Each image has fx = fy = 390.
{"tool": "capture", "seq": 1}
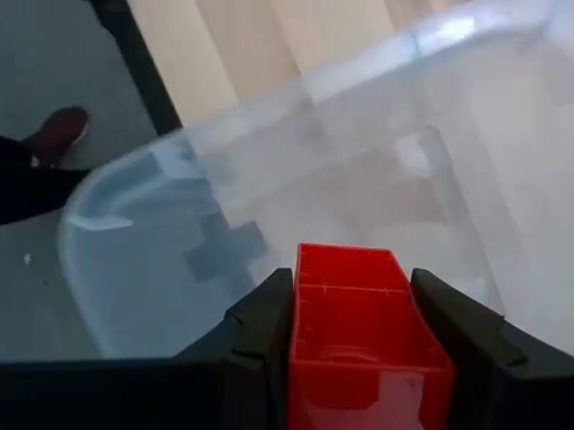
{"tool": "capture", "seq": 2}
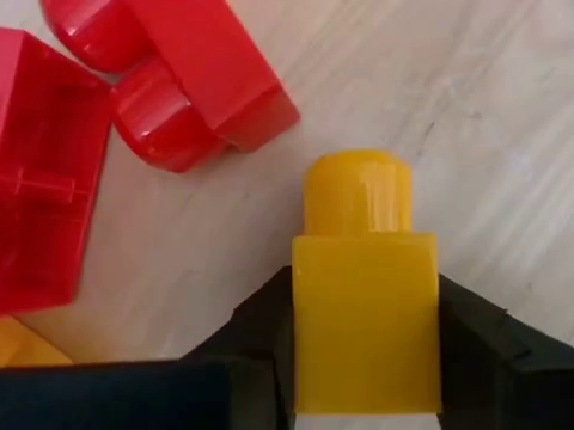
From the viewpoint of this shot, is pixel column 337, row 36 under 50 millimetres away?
no
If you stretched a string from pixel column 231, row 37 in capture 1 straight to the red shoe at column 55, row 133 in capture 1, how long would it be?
948 millimetres
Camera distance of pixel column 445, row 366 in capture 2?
79 millimetres
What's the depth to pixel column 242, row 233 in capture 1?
288 millimetres
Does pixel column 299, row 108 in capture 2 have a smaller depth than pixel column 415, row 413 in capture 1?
no
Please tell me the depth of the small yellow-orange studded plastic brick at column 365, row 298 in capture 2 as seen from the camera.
80 millimetres
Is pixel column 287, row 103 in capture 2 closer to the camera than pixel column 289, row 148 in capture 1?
yes
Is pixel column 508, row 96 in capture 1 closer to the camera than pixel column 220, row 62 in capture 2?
no
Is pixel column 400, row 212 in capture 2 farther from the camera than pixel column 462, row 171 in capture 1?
no
